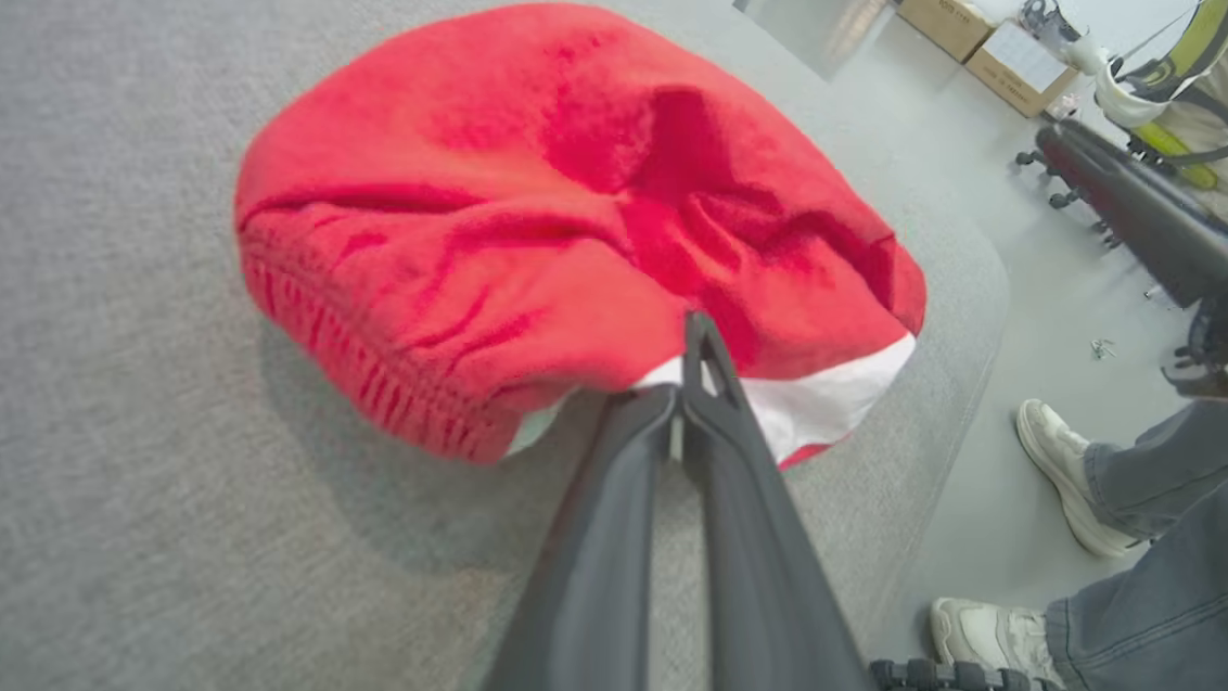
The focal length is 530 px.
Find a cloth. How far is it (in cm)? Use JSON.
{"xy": [451, 291], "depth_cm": 9.7}
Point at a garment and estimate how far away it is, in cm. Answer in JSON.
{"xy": [1218, 627], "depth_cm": 44.7}
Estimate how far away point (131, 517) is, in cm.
10.1
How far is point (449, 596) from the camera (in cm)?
12.3
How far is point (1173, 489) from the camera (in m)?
0.690
